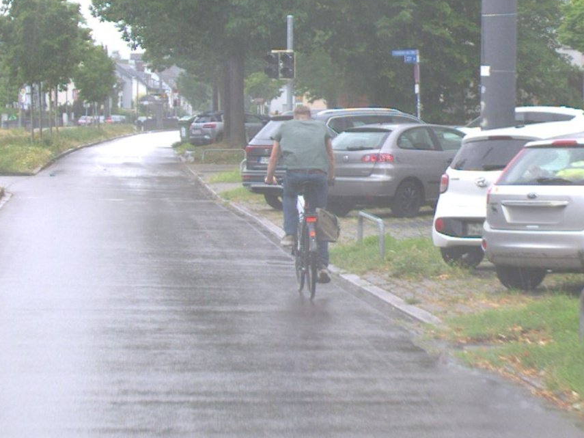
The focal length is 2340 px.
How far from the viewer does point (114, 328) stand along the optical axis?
53.9 ft

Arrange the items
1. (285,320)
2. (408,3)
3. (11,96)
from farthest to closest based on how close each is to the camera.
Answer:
(408,3), (11,96), (285,320)

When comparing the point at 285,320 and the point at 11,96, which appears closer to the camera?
the point at 285,320

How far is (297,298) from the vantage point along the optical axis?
64.8 feet

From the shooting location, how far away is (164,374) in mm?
13594

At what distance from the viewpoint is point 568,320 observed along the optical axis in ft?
56.2

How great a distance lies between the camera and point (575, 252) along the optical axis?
789 inches

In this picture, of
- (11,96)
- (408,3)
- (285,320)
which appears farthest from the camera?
(408,3)

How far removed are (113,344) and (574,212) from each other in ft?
19.3

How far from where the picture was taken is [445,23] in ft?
250

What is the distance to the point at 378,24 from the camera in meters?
77.2

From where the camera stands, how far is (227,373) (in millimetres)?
14023

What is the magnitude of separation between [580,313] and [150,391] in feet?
16.7

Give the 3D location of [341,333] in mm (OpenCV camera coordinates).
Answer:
(424, 976, 20172)

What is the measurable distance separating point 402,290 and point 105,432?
32.0 feet

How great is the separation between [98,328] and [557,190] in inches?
208

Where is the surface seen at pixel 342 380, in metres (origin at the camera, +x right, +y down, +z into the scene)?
(0.44, 1.37, 20.12)

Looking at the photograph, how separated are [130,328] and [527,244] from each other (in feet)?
16.8

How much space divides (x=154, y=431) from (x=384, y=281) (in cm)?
1070

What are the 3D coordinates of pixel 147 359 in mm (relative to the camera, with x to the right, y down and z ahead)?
(-896, 866, 14572)

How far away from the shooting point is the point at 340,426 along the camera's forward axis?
20.1 metres

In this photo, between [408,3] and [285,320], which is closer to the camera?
[285,320]
